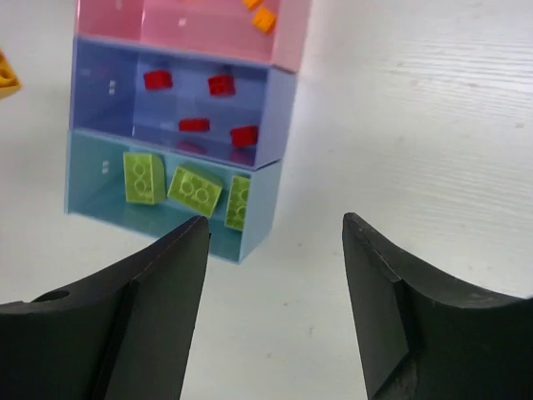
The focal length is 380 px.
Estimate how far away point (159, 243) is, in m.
0.11
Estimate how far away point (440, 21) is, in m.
0.29
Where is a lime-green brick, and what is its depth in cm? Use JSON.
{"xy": [145, 172], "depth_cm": 35.3}
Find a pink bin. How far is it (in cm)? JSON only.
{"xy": [128, 3], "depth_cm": 33.4}
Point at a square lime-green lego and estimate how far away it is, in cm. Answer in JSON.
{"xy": [241, 184], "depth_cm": 32.8}
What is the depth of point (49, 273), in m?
0.44
